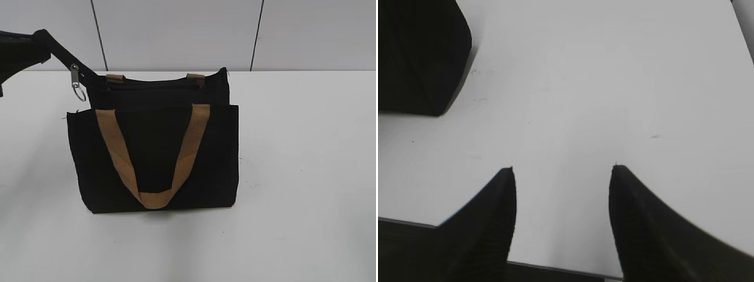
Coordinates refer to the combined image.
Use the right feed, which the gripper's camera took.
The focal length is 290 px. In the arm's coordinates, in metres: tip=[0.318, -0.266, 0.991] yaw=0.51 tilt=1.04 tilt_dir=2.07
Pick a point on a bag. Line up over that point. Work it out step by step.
Bag: at (419, 52)
Spot straight below the gripper: (556, 275)
Error right in the image ≈ -0.161 m
Error up in the image ≈ 0.221 m
Image right, in the arm's axes = (cos(yaw), sin(yaw)) = (cos(0.51), sin(0.51)) = (0.873, 0.488)
Image up, in the arm's axes = (-sin(yaw), cos(yaw)) = (-0.488, 0.873)
Move = error right × image right + error up × image up = -0.161 × (0.873, 0.488) + 0.221 × (-0.488, 0.873) = (-0.248, 0.114) m
Goal = tip + move = (0.318, -0.266) + (-0.248, 0.114) = (0.070, -0.152) m
Length of the move = √((-0.248)² + 0.114²) = 0.273 m
Lined up already (within 0.02 m)? 0.273 ≥ 0.02, so no
